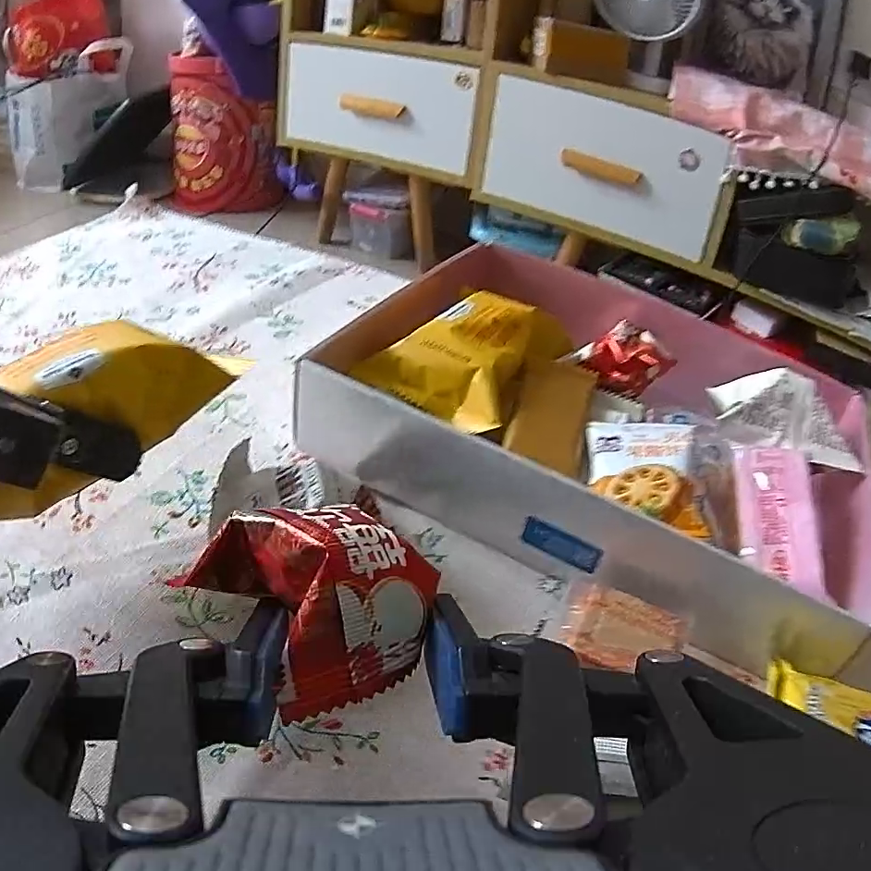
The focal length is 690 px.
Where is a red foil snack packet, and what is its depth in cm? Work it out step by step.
Pixel: (349, 600)
Endpoints: (256, 514), (392, 687)
Size in the image = √((392 − 256)² + (687 − 514)²) = 220 px
True size ≈ 4.4 cm
Depth = focal length × true size / size in the image = 690 × 4.4 / 220 = 13.8 cm
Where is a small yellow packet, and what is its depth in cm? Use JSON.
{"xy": [854, 711], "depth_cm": 18.4}
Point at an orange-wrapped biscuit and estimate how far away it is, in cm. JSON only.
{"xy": [627, 624], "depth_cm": 21.7}
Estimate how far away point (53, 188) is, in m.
1.53
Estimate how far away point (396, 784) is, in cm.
18.9
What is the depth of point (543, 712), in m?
0.08
